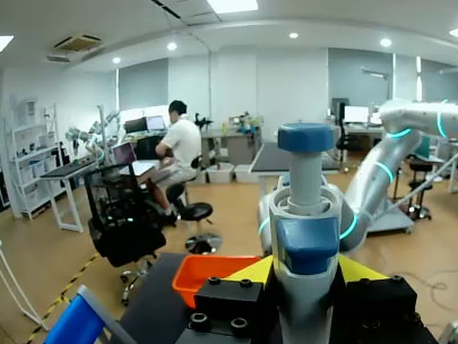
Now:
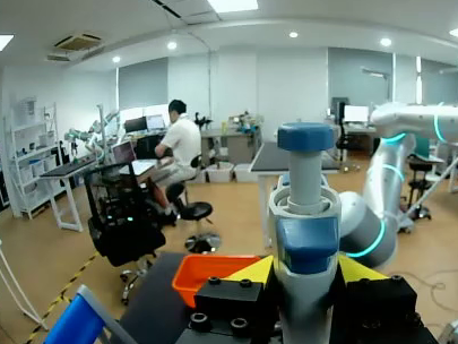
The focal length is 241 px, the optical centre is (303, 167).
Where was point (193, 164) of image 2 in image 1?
[194, 165]
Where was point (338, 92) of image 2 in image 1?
[338, 92]
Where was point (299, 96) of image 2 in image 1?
[299, 97]
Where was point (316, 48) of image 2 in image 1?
[316, 48]
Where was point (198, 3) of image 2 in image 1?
[198, 4]
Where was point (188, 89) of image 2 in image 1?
[188, 90]
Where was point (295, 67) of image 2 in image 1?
[295, 67]
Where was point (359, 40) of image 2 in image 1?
[358, 40]
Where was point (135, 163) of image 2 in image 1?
[135, 164]
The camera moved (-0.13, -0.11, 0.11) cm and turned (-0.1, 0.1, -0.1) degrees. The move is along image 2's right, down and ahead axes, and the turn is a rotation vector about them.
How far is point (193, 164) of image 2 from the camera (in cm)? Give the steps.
Same point in image 1: (194, 165)
Lens distortion: too large to triangulate
Depth by eye ≈ 246.0 cm
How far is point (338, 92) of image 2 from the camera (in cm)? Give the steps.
Same point in image 1: (338, 92)
Lens distortion: small
Corrected for the turn = (338, 92) rotated by (0.1, -0.1, 0.1) degrees = (338, 92)
Shift in x = 338 - 338 = 0 px, too small to triangulate
Depth by eye ≈ 519.1 cm
